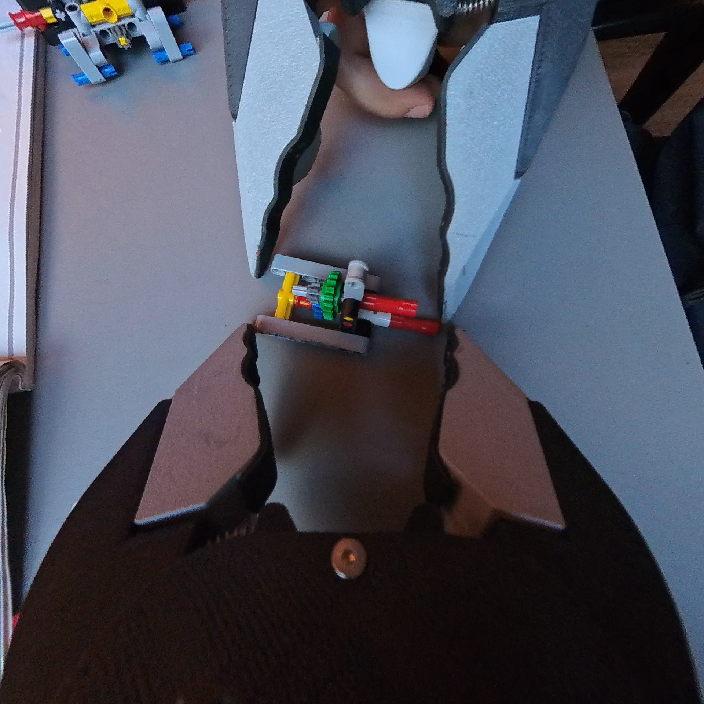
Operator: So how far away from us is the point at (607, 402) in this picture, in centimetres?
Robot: approx. 14.4 centimetres
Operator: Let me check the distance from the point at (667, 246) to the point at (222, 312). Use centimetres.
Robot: approx. 28.4 centimetres
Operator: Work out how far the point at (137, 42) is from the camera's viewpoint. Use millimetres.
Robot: approx. 190 millimetres
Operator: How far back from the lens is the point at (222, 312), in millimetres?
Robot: approx. 153 millimetres
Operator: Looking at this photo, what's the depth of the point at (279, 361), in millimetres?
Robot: approx. 148 millimetres
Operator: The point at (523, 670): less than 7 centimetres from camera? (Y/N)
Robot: Y
